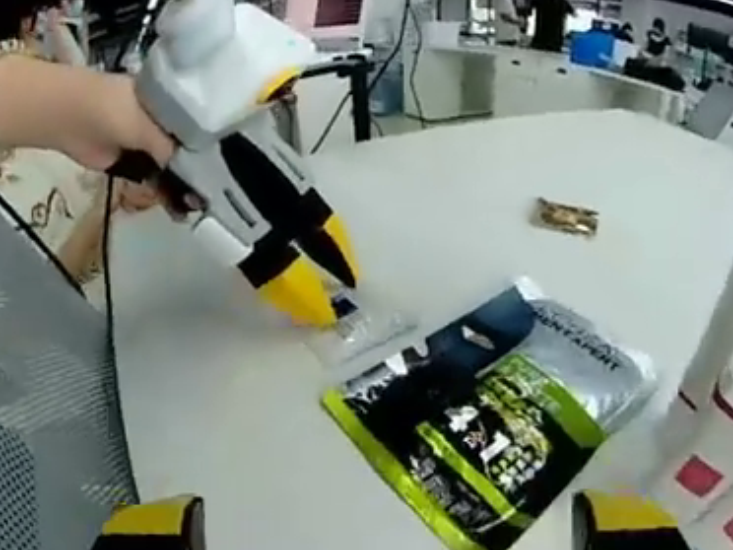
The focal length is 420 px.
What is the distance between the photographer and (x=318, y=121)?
1.959 meters

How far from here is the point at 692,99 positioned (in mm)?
1702

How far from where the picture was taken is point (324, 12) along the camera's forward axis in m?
0.647

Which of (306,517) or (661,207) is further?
(661,207)

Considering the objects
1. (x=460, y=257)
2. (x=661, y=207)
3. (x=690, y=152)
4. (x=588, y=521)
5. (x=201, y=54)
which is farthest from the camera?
(x=690, y=152)

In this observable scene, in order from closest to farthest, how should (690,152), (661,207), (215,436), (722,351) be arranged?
(722,351)
(215,436)
(661,207)
(690,152)

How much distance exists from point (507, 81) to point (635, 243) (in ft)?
9.290

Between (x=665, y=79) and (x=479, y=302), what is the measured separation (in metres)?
2.549

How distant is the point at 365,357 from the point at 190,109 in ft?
0.530

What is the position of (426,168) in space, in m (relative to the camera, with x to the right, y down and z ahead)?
(0.071, -0.130, 0.491)

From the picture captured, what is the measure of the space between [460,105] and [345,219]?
3583 millimetres

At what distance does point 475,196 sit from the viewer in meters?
0.410

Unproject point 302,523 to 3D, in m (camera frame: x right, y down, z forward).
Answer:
(-0.028, 0.103, 0.150)

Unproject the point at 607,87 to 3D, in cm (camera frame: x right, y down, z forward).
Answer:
(151.9, -125.5, 216.7)

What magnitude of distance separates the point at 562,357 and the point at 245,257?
18.3 centimetres

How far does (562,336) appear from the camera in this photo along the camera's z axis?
0.736ft

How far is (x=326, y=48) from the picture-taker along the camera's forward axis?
25.92 inches

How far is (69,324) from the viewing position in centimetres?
24.4

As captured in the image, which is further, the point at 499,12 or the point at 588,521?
the point at 499,12

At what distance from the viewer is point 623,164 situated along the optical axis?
0.508 meters

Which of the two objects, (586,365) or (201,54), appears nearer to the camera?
(201,54)

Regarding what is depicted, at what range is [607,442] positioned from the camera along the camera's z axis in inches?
6.42

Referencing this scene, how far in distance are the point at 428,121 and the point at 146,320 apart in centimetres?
363.1
